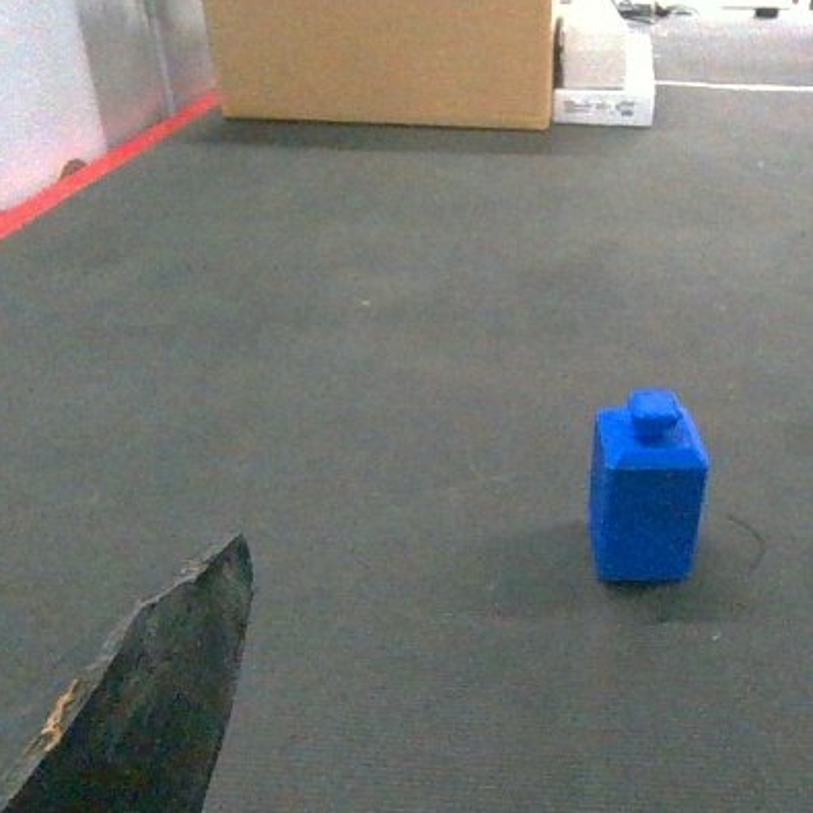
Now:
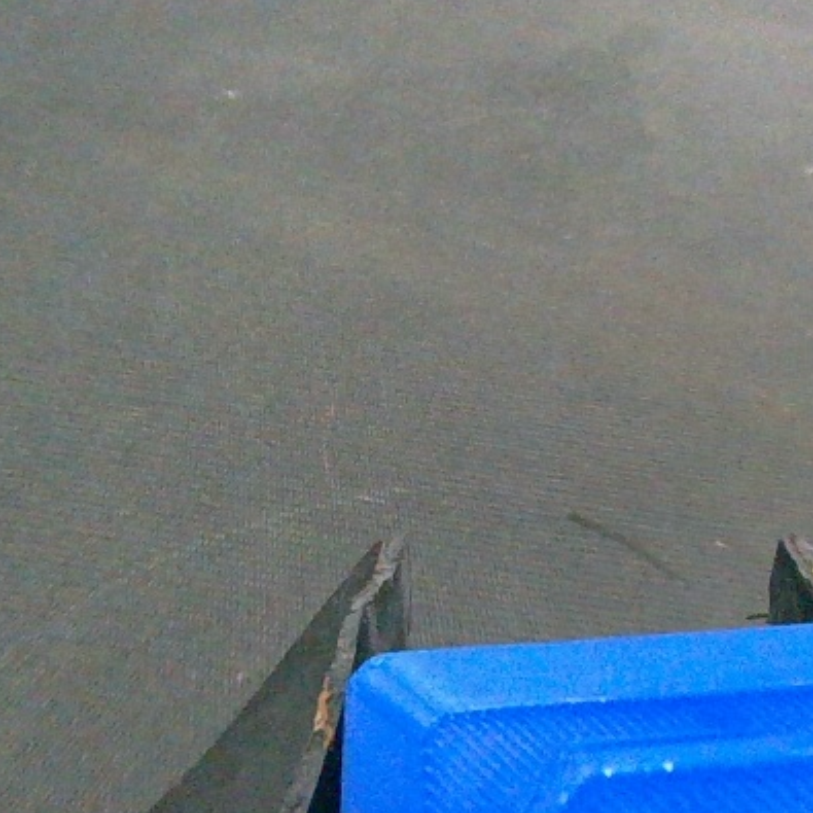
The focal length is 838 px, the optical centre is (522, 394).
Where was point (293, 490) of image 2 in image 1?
[458, 478]
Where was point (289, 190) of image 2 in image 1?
[414, 348]
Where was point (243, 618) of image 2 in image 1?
[449, 527]
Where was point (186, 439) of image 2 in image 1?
[396, 462]
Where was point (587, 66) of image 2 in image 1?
[576, 266]
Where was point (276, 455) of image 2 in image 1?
[445, 464]
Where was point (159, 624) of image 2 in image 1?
[408, 533]
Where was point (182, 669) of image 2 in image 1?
[425, 548]
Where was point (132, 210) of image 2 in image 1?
[329, 366]
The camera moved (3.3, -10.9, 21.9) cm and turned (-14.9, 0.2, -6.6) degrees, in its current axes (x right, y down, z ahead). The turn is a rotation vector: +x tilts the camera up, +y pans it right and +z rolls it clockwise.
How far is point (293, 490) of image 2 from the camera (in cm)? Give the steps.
Match in image 1: (458, 478)
Lens distortion: small
Without the rotation = (458, 478) rotated by (14.9, -0.2, 6.6) degrees = (458, 251)
Disparity in y = 251 - 490 = -239 px
Pixels from centre = 251 - 394 = -143 px
Depth = (focal length × move down - pixels from centre × move ahead) / disparity = (838 × (-10.9) - (-143) × 21.9) / (-239) = (-9134.2 - (-3131.7)) / (-239) = -6002.5 / (-239) = 25.1 cm
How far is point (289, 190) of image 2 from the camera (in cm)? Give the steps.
Match in image 1: (414, 348)
Lens distortion: small
Without the rotation = (414, 348) rotated by (14.9, -0.2, 6.6) degrees = (425, 108)
Disparity in x = 425 - 289 = 136 px
Pixels from centre = 425 - 522 = -97 px
Depth = (focal length × move right - pixels from centre × move ahead) / disparity = (838 × 3.3 - (-97) × 21.9) / 136 = (2765.4 - (-2124.3)) / 136 = 4889.7 / 136 = 36.0 cm
